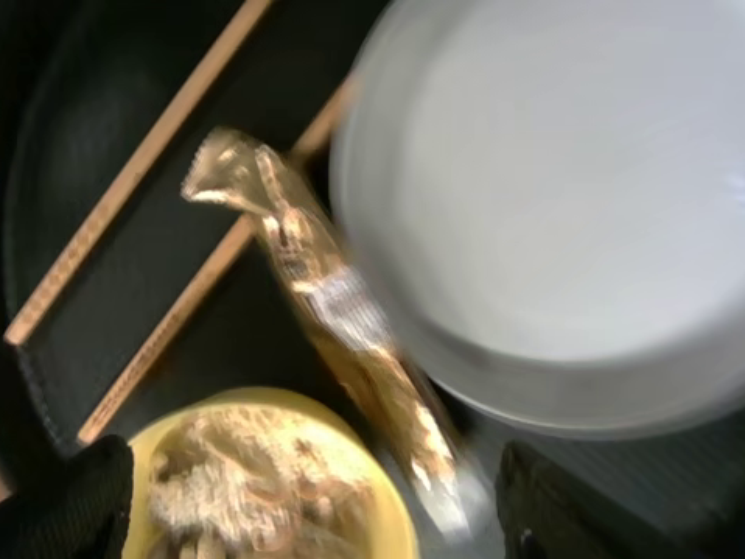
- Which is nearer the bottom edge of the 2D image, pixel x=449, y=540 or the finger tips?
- Pixel x=449, y=540 is closer to the bottom edge than the finger tips.
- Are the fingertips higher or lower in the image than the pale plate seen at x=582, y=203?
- In the image, the fingertips appear lower than the pale plate seen at x=582, y=203.
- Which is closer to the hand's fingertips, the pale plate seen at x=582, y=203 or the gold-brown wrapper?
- The gold-brown wrapper is nearer.
